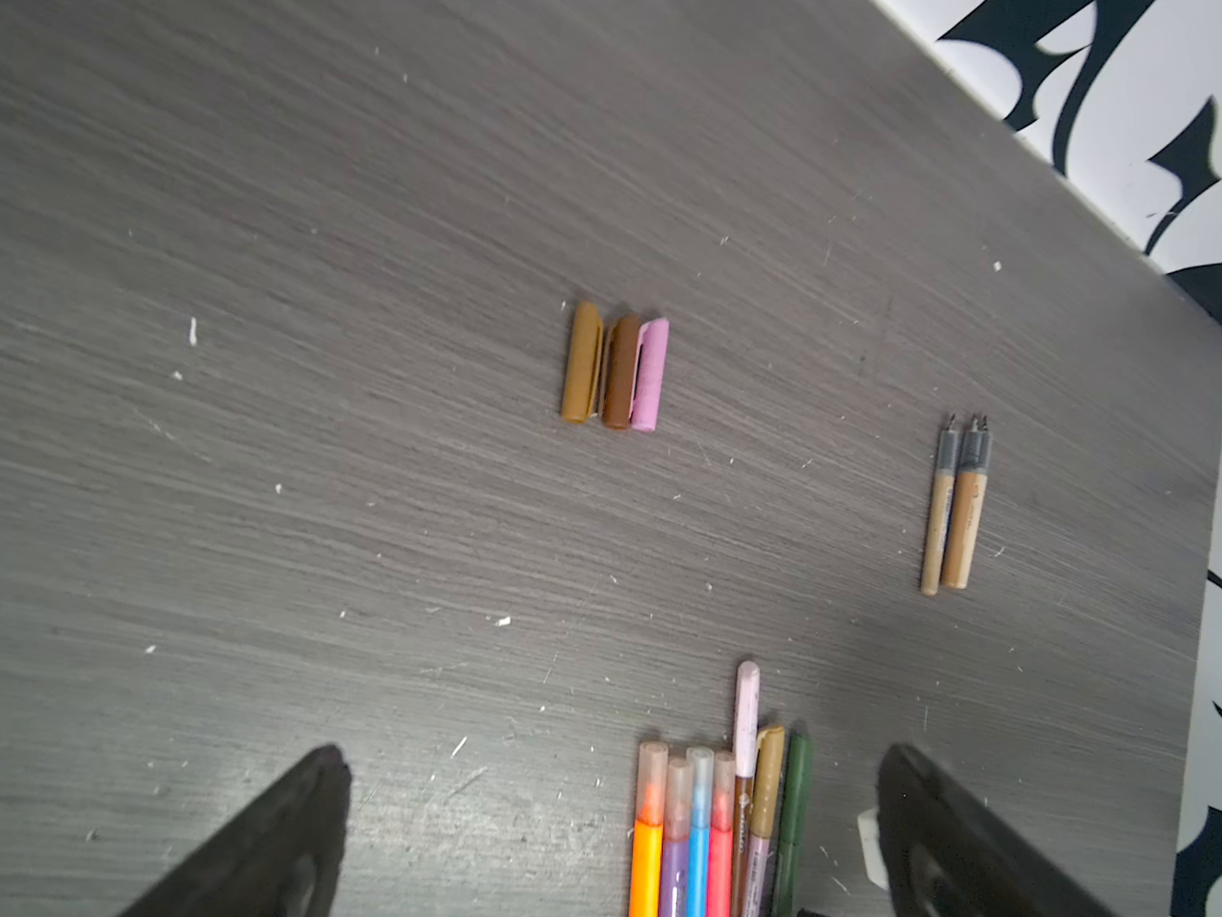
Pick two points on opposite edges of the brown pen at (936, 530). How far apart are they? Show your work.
True size: about 12.7 cm
Edge pixels: (928, 595), (952, 414)
Apparent size = sqrt((952 - 928)^2 + (595 - 414)^2) = 183 px
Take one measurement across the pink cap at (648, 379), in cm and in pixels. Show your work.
True size: about 5.8 cm
Edge pixels: (642, 430), (657, 319)
Apparent size = sqrt((657 - 642)^2 + (430 - 319)^2) = 112 px
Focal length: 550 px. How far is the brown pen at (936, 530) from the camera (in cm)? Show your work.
Depth = focal length * true size / apparent size = 550 * 12.7 / 183 = 38.2 cm
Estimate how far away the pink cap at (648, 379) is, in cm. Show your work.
Depth = focal length * true size / apparent size = 550 * 5.8 / 112 = 28.5 cm
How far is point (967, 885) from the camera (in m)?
0.072
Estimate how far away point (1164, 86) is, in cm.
42.7
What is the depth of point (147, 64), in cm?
22.3
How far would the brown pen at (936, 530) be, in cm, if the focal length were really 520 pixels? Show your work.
Depth = focal length * true size / apparent size = 520 * 12.7 / 183 = 36.1 cm
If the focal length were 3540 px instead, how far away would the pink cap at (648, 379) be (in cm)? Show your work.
Depth = focal length * true size / apparent size = 3540 * 5.8 / 112 = 183.3 cm
